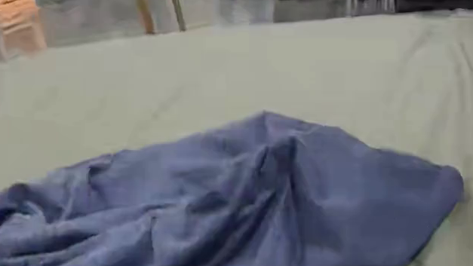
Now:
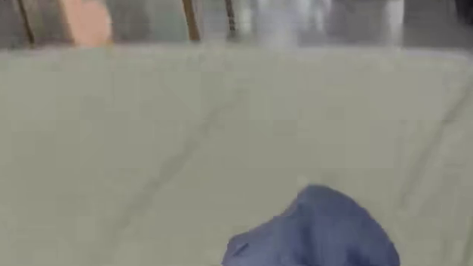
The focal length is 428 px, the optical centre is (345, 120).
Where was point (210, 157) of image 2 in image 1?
[214, 86]
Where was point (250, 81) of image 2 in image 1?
[235, 46]
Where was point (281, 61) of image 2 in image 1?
[258, 33]
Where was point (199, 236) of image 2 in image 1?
[219, 127]
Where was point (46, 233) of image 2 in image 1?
[60, 153]
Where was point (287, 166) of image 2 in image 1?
[287, 82]
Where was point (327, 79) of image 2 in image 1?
[304, 37]
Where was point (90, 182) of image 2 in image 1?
[99, 117]
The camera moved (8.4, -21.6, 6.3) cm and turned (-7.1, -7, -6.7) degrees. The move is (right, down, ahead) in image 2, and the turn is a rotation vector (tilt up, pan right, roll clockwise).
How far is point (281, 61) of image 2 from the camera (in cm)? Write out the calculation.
Match in image 1: (258, 33)
Lens distortion: small
With the camera's turn undone = (258, 33) rotated by (7.1, 7, 6.7) degrees = (323, -29)
Shift in y = -29 - 61 = -90 px
Pixels from centre = -29 - 120 = -149 px
Depth = (focal length * move down - pixels from centre * move ahead) / shift = (428 * (-21.6) - (-149) * 6.3) / (-90) = (-9244.8 - (-938.7)) / (-90) = -8306.1 / (-90) = 92.3 cm
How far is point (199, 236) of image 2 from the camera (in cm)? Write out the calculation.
Match in image 1: (219, 127)
Lens distortion: too large to triangulate
Depth by eye ~ 49.1 cm
